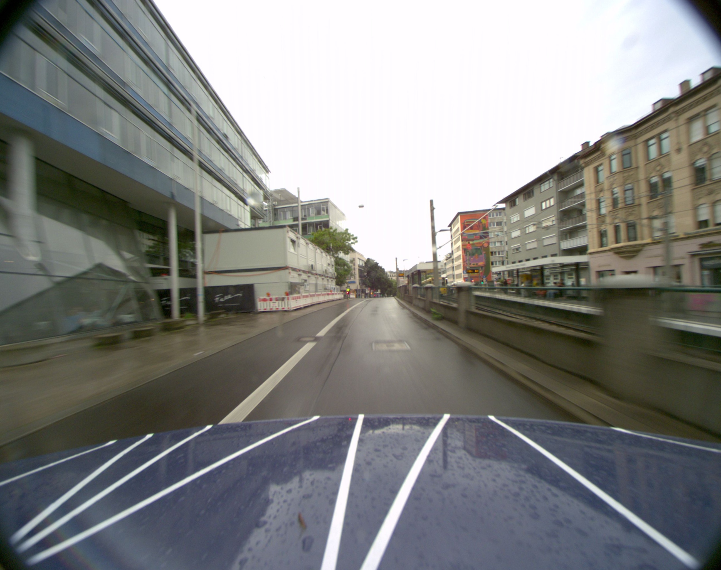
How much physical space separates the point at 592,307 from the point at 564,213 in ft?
136

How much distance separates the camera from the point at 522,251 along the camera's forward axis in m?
43.1

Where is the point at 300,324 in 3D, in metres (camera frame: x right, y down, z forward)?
(-2.75, 1.66, 11.35)

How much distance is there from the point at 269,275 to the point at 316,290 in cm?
701

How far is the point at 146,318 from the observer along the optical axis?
1396cm

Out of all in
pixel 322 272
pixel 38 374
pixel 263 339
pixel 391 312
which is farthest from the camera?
pixel 322 272

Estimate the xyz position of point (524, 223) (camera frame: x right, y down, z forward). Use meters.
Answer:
(27.10, -10.77, 42.32)

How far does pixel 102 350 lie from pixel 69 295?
42.7 feet

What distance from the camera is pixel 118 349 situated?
7784 mm

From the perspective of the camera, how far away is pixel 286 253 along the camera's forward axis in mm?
17055

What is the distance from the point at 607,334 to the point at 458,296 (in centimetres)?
486

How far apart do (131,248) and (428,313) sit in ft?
56.9

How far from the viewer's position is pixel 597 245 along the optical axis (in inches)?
1169

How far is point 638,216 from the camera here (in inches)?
987

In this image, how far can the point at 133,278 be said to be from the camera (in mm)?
15858

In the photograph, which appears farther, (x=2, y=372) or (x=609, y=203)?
(x=609, y=203)

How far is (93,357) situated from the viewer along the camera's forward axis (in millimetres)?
7404

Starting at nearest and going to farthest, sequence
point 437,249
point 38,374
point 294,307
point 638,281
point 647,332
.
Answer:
point 647,332 → point 38,374 → point 437,249 → point 294,307 → point 638,281

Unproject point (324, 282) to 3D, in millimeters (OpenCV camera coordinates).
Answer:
(-4040, -561, 27413)

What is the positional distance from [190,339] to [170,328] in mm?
2418

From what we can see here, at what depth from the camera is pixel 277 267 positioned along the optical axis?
1711cm

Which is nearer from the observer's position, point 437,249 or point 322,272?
point 437,249

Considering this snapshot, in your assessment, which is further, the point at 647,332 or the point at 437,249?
the point at 437,249
